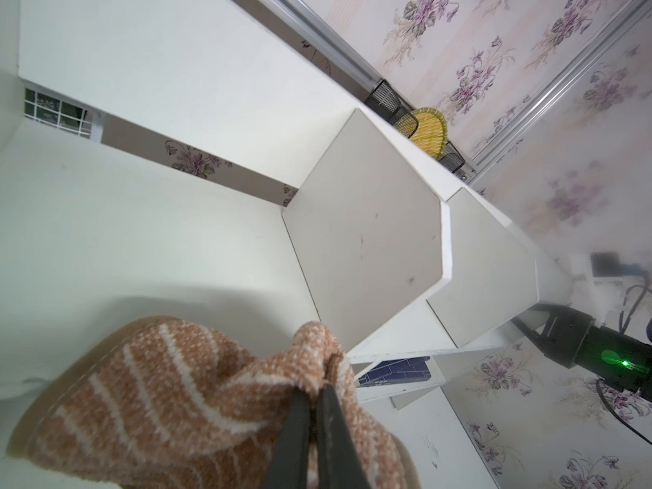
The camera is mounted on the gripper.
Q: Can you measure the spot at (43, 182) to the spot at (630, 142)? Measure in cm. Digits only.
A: 94.8
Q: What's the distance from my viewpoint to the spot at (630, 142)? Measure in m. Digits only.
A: 0.611
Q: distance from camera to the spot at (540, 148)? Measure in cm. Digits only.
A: 71.2
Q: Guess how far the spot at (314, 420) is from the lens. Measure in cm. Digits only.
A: 8.2
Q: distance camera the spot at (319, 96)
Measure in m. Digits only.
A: 0.199
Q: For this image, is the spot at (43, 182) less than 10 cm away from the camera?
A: No.
